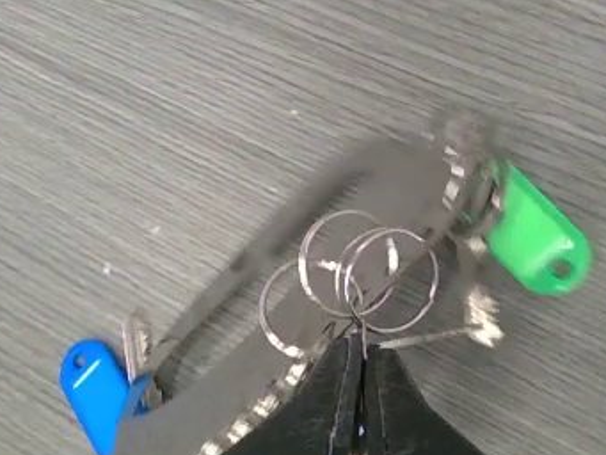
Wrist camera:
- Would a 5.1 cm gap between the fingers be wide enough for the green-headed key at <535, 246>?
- Yes
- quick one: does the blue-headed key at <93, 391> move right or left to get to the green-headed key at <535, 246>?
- Right
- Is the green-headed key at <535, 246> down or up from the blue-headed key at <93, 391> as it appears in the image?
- Up
